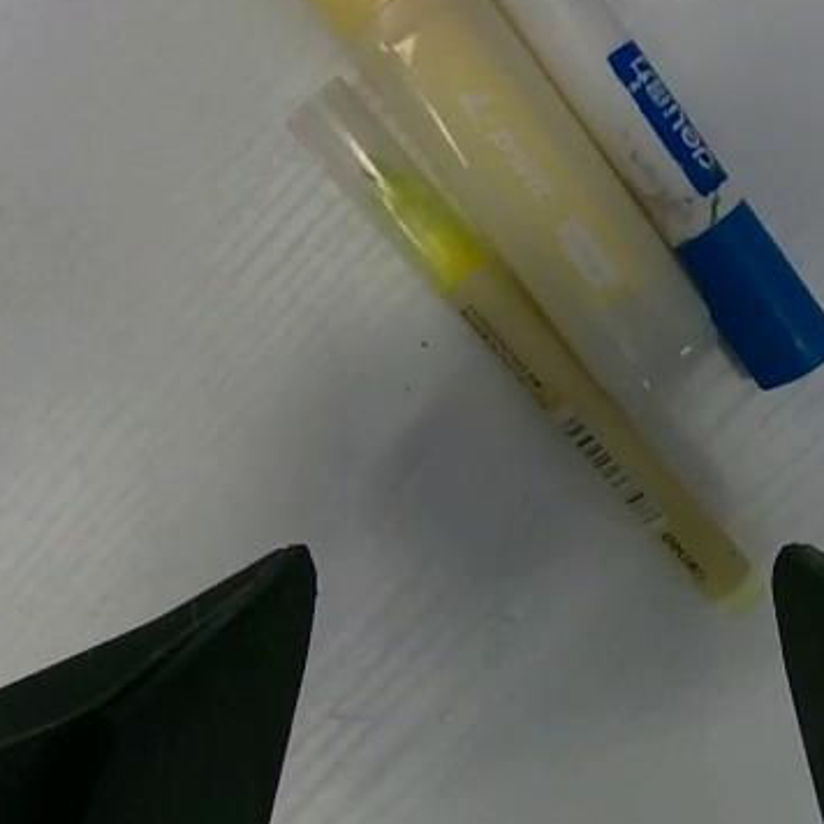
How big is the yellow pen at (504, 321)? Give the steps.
True size: about 12.2 cm
Edges: (313, 100), (748, 605)
Size in pixels = sqrt((748 - 313)^2 + (605 - 100)^2) = 667 px
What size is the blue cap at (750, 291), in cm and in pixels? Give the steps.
True size: about 2.9 cm
Edges: (709, 233), (807, 373)
Size in pixels = sqrt((807 - 709)^2 + (373 - 233)^2) = 171 px
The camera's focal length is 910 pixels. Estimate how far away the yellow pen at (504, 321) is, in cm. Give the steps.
Distance = focal length * true size / size in pixels = 910 * 12.2 / 667 = 16.6 cm
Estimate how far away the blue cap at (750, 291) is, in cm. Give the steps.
Distance = focal length * true size / size in pixels = 910 * 2.9 / 171 = 15.4 cm
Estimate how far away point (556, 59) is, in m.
0.147
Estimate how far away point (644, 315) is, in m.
0.156
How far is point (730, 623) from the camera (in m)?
0.177
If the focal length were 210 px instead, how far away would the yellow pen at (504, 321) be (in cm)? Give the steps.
Distance = focal length * true size / size in pixels = 210 * 12.2 / 667 = 3.8 cm
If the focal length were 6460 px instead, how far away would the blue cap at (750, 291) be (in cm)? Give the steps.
Distance = focal length * true size / size in pixels = 6460 * 2.9 / 171 = 109.6 cm
